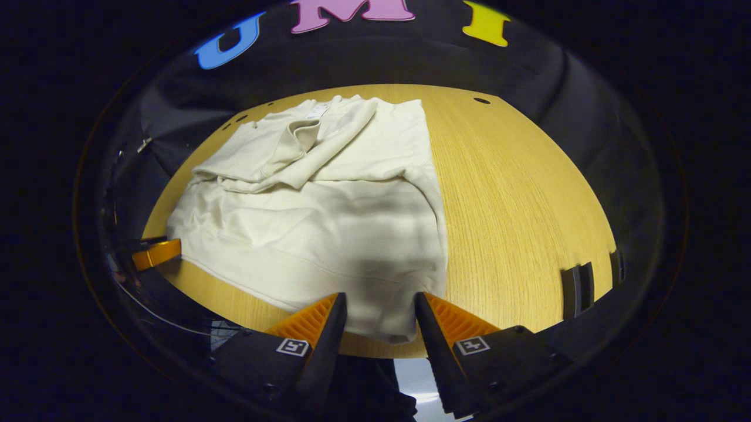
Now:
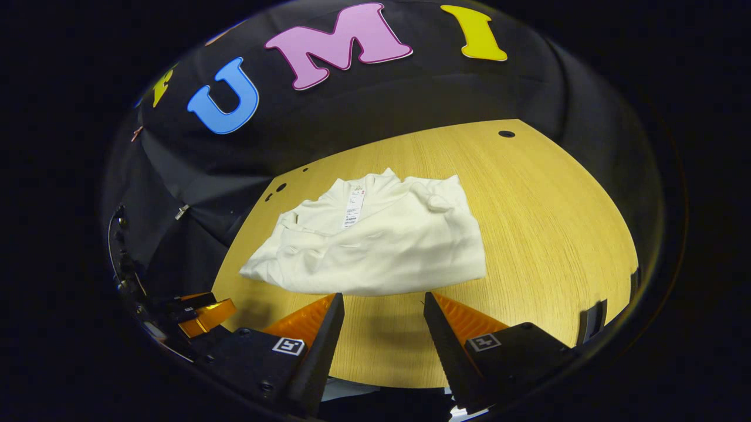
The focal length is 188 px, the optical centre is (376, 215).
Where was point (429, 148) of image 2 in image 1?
[400, 90]
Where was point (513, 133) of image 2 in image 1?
[489, 102]
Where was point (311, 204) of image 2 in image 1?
[273, 116]
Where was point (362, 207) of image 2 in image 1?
[322, 116]
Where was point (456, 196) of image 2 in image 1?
[413, 113]
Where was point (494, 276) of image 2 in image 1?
[442, 170]
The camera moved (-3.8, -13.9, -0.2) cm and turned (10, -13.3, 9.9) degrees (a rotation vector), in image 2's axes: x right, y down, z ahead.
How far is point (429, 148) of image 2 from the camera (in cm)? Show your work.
Same point in image 1: (400, 90)
Lens distortion: too large to triangulate
Depth by eye ≈ 49.5 cm
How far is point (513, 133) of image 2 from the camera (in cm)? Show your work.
Same point in image 1: (489, 102)
Lens distortion: too large to triangulate
Depth by eye ≈ 42.0 cm
